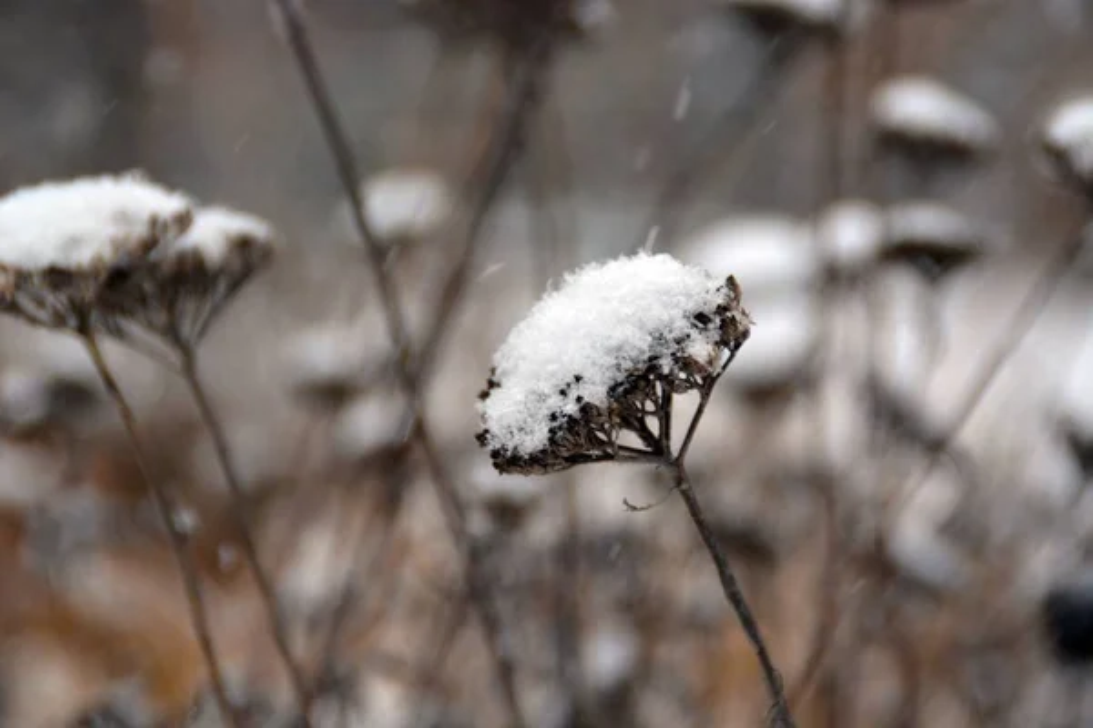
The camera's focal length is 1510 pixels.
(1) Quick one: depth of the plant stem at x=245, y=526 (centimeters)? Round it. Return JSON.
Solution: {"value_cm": 37}
